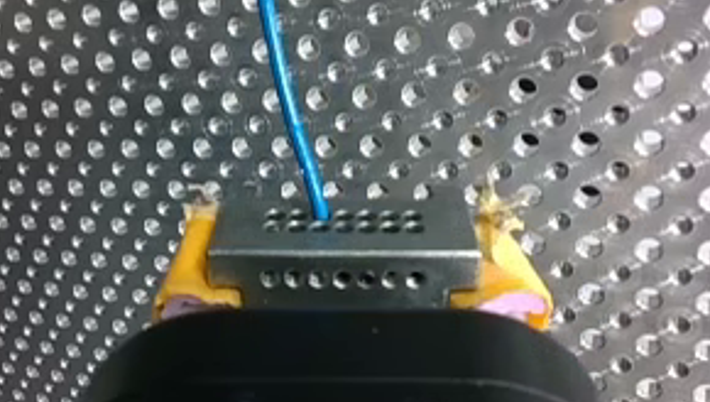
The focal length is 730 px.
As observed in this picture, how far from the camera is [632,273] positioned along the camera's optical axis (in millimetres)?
273

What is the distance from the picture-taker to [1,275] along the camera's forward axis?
416mm

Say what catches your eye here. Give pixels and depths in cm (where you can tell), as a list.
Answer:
- grey metal connector (339, 263): 11.6 cm
- blue cable (277, 60)

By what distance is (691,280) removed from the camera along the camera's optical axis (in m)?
0.266

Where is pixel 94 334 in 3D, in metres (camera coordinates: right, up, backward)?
(-0.145, -0.074, -0.406)

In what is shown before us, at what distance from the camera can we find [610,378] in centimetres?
29.6

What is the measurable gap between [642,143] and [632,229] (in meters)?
0.032

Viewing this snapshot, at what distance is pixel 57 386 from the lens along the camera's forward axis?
1.444 ft

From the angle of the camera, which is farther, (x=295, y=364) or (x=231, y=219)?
(x=231, y=219)

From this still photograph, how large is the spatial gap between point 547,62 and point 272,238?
165 mm

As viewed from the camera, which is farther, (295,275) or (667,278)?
(667,278)

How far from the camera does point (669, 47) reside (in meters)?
0.236

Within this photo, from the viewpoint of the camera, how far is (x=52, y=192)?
1.217ft

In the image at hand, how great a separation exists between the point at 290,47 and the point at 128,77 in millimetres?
85

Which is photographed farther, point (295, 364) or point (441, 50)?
point (441, 50)

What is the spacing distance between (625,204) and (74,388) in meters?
0.331

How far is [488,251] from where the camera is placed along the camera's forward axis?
4.97 inches

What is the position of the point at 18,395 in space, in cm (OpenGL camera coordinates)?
(-21.3, -12.3, -46.3)
